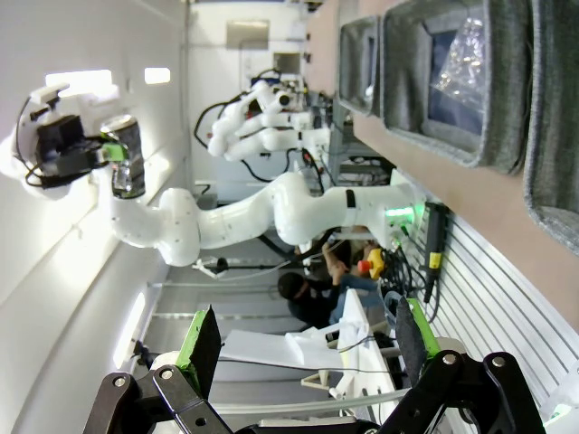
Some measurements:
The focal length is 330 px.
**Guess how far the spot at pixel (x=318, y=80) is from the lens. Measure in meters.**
2.08 m.

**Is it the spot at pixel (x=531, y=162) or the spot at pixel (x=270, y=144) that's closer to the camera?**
The spot at pixel (x=531, y=162).

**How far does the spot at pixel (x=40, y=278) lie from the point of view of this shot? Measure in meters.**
1.70 m.

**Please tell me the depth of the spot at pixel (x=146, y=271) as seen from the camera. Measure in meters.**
3.61 m.

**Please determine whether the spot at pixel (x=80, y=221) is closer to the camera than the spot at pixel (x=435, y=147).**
No.

